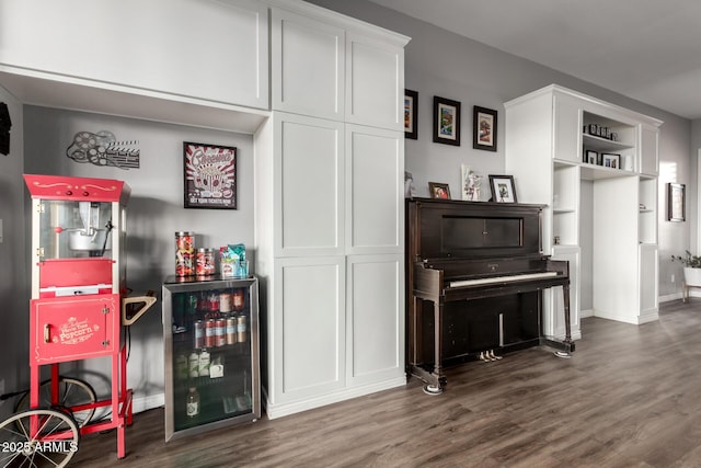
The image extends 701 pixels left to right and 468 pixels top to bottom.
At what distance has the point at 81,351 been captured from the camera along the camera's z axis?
1.81 metres

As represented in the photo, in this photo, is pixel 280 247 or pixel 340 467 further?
pixel 280 247

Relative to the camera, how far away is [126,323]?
1.92m

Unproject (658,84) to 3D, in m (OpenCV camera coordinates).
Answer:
(4.30, -2.08, 5.00)

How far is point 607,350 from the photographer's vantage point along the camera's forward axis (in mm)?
3582

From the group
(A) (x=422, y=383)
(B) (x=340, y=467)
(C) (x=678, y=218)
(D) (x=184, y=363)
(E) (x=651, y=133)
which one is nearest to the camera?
(B) (x=340, y=467)

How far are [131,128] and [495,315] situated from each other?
3.37 meters

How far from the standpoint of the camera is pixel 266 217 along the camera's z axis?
2426mm

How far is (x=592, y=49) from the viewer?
4.03m

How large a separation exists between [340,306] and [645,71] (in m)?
5.10

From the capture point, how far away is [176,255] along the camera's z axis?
2352 mm

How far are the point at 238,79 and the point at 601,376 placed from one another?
11.6 ft

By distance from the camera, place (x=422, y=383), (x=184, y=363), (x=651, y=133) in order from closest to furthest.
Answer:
(x=184, y=363), (x=422, y=383), (x=651, y=133)

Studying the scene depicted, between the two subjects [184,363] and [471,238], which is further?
[471,238]

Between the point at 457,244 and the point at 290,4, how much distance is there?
2166 mm

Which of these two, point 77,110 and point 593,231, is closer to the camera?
point 77,110

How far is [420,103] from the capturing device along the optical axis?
3.44 m

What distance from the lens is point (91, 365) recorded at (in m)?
2.26

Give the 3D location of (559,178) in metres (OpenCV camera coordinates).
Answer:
(2.37, -0.64, 4.07)

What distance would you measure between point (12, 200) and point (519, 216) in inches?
149

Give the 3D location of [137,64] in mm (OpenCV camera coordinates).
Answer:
(-1146, -913, 1928)

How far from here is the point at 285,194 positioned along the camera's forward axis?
91.6 inches

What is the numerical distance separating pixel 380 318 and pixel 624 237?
3924mm
